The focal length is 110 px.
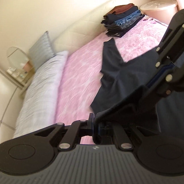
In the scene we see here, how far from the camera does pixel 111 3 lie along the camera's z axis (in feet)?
2.640

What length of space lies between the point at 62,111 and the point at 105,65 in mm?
396

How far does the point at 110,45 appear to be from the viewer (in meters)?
0.753

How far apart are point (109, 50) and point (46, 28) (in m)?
0.940

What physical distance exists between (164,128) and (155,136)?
0.247 m

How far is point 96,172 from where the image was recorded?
0.040 metres

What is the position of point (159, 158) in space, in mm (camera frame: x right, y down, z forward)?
(38, 37, 42)

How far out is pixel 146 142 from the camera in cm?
5.8

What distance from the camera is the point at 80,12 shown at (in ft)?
3.054

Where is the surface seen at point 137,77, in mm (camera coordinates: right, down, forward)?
(192, -63, 421)

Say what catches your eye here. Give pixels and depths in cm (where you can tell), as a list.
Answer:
- fuzzy pink blanket [76, 79]
- striped pillow [41, 49]: 108.7 cm

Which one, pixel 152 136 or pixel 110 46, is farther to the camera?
pixel 110 46

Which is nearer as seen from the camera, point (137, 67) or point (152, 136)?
point (152, 136)

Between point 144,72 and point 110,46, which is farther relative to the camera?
point 110,46

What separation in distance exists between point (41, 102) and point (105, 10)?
1011mm

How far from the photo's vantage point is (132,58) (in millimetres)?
517

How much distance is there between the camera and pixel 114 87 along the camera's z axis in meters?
0.477

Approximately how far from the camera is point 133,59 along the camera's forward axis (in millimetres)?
507
